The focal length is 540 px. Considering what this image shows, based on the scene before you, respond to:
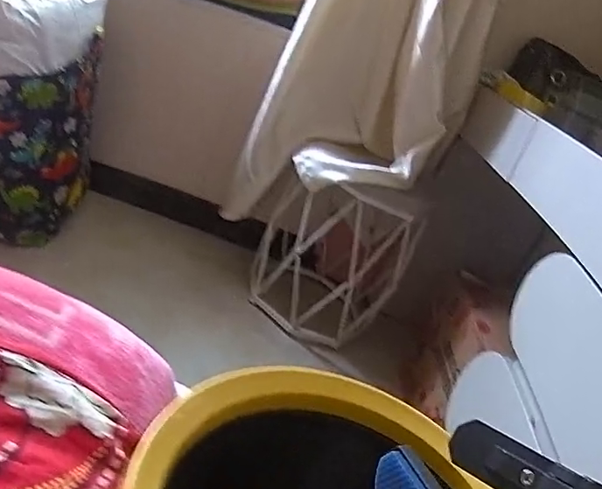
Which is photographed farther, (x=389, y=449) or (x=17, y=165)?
(x=17, y=165)

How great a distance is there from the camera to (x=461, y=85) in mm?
1220

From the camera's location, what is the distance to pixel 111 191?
1.505 metres

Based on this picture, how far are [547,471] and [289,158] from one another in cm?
118.0

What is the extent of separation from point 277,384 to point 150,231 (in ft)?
3.920

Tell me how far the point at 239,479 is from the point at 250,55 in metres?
1.200

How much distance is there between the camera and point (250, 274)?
4.841 ft

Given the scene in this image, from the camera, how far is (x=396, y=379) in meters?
1.365

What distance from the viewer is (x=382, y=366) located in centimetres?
138.0

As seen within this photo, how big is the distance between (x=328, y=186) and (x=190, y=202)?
448 millimetres

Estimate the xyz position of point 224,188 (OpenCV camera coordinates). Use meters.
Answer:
(-0.214, -0.160, 1.523)

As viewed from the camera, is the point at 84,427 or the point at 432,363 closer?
the point at 84,427

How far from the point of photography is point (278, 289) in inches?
56.59

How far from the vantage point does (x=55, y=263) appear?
1176 mm

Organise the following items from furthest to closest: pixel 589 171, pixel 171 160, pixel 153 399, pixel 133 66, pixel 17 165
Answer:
pixel 171 160, pixel 133 66, pixel 17 165, pixel 589 171, pixel 153 399

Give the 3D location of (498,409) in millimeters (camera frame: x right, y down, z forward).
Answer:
(317, 239, 772)

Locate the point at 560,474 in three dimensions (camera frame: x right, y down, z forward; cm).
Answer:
(9.1, 7.0, 15.4)

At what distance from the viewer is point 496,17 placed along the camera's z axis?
1.295 m

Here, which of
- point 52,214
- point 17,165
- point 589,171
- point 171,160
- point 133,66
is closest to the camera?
point 589,171

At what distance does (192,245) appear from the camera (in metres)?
1.492

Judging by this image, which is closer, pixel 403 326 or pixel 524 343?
pixel 524 343

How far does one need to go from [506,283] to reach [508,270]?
9.0cm

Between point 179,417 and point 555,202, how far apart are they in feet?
2.504
